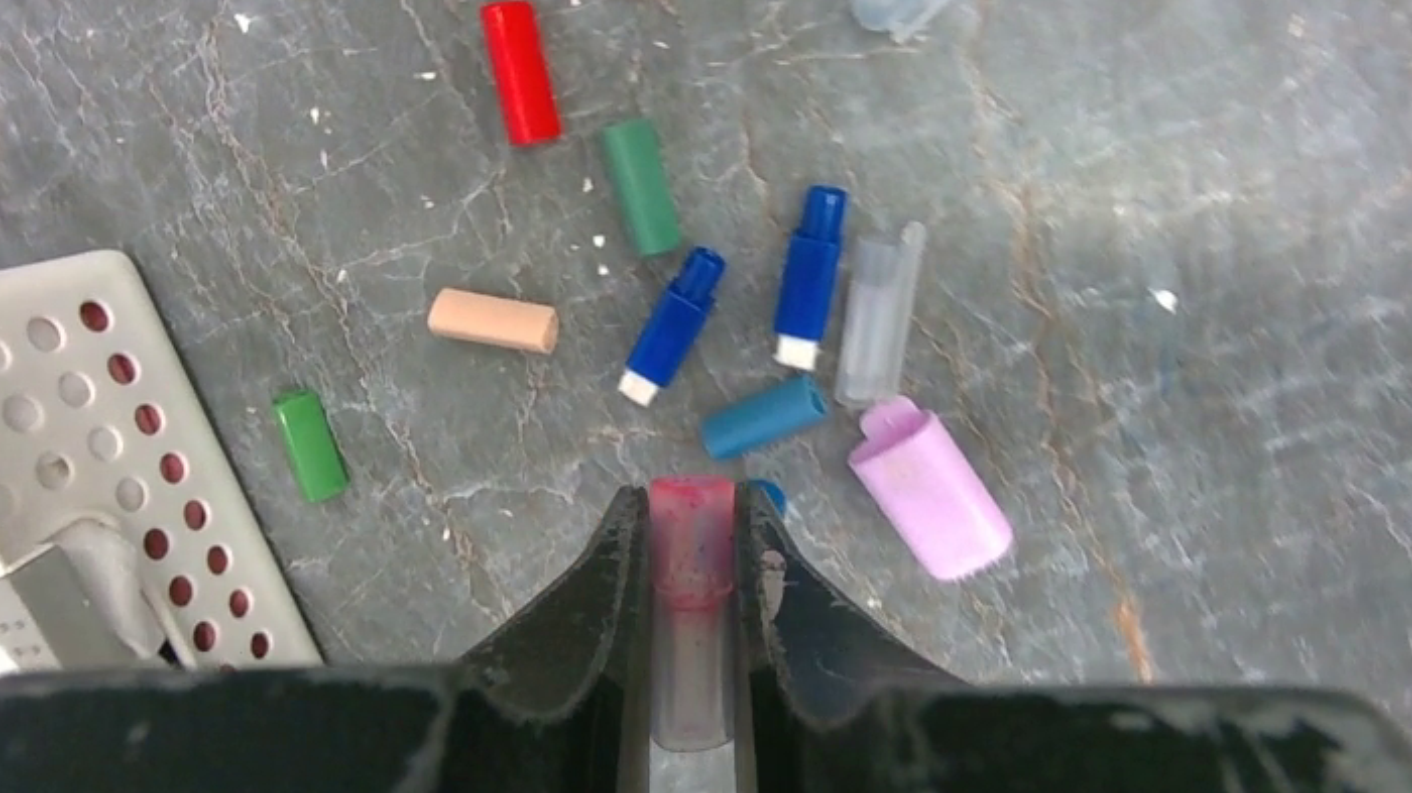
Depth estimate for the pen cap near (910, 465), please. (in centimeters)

Approximately 20.3 cm.

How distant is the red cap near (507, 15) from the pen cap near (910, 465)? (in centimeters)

Close to 13.5 cm.

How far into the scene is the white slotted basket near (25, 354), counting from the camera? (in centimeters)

Roughly 20.0 cm from the viewpoint.

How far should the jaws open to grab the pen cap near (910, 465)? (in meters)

About 0.022 m.

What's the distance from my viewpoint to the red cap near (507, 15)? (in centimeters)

It's roughly 19.0 cm from the lens.

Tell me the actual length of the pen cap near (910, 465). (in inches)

Somewhere around 1.8 in.

